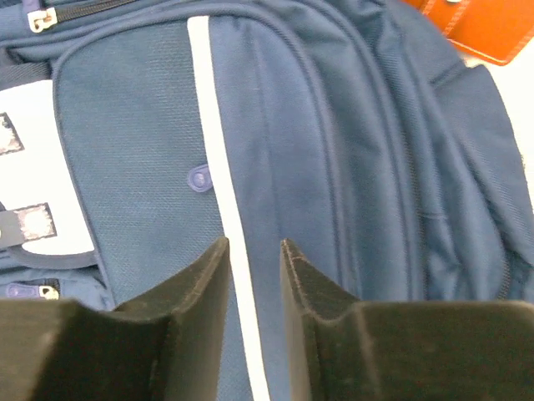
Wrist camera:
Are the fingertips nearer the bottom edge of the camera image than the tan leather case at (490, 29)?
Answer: yes
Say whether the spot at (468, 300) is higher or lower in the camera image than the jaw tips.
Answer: lower
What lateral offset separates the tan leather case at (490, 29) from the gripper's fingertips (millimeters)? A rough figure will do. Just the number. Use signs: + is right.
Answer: 134
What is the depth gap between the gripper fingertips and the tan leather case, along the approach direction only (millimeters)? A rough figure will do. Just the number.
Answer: 115
